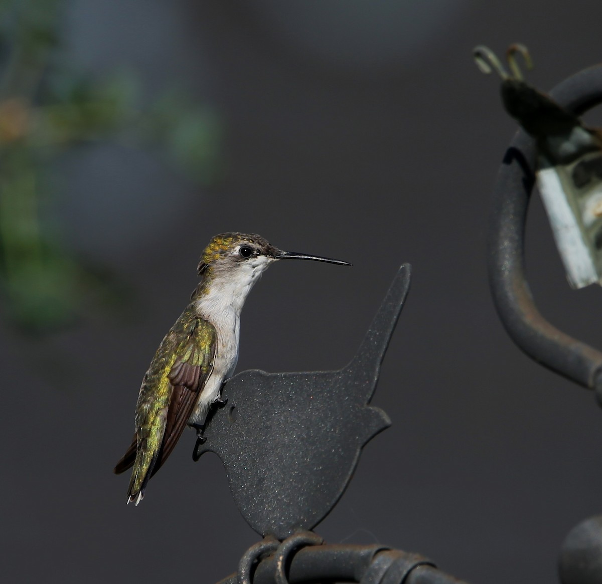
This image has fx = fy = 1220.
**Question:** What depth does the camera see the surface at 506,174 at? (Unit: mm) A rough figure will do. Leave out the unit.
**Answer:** 190

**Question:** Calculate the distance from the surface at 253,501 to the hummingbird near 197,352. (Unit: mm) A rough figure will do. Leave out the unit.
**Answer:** 85

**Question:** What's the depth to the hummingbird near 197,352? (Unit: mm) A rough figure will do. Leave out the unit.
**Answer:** 285

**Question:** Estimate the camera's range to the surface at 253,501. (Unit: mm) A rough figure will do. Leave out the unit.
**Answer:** 204

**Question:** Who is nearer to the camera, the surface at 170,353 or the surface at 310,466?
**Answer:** surface at 310,466

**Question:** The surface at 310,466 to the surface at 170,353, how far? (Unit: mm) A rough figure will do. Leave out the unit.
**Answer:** 97

